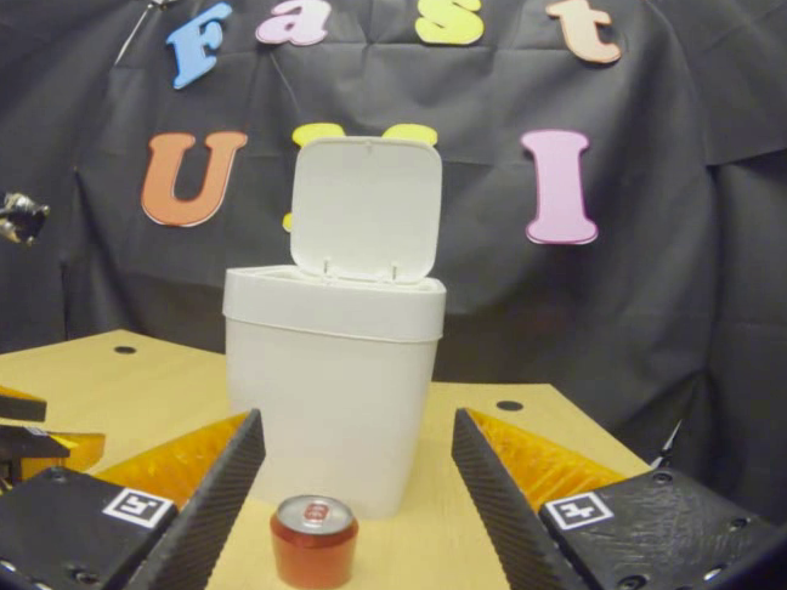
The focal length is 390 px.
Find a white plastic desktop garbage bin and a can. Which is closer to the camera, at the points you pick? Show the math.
White plastic desktop garbage bin: at (332, 315), depth ≈ 30.8 cm
Can: at (316, 527), depth ≈ 21.4 cm
Compare the depths: 21.4 < 30.8
Closer to the camera: can
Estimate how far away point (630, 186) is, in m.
0.74
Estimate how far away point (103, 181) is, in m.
0.96
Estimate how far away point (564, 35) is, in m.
0.79
